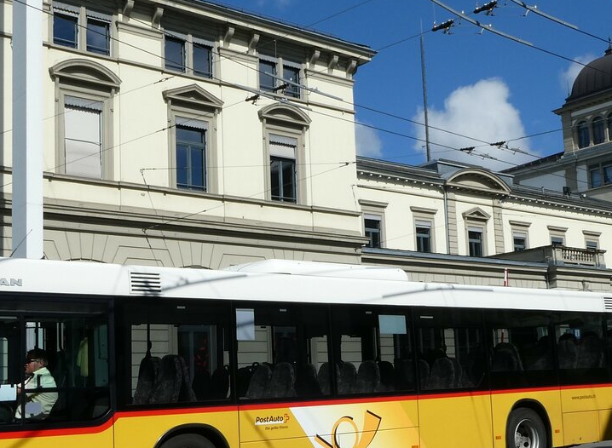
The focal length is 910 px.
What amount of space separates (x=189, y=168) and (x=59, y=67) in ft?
14.8

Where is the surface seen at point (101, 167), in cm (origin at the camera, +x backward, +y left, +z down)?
(-2390, 537, -148)

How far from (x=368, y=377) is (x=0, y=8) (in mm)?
15428

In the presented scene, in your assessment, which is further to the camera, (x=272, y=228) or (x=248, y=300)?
(x=272, y=228)

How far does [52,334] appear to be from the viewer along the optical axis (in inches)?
376

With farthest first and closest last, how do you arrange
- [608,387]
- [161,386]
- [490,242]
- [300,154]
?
[490,242] > [300,154] > [608,387] > [161,386]

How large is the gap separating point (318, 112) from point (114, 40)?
23.3 ft

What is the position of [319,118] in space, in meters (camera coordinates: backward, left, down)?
(-28.87, -0.42, -3.31)

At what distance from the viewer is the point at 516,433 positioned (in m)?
14.2

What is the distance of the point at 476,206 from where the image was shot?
147 ft

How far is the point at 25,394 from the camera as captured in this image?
362 inches

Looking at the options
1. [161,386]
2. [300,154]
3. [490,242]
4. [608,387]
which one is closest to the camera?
[161,386]

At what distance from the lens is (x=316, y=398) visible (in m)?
11.6

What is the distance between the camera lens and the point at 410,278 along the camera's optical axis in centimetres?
3510

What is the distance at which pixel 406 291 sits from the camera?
13.1m

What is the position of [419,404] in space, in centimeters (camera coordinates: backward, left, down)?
(-1279, -162, 256)

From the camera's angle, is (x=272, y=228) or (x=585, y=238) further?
(x=585, y=238)

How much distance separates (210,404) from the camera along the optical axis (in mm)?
10617

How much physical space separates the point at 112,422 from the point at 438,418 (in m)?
5.21

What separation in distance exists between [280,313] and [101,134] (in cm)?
1394

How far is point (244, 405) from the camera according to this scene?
10.9 metres

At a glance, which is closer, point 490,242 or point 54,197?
point 54,197

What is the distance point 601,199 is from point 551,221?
962 centimetres
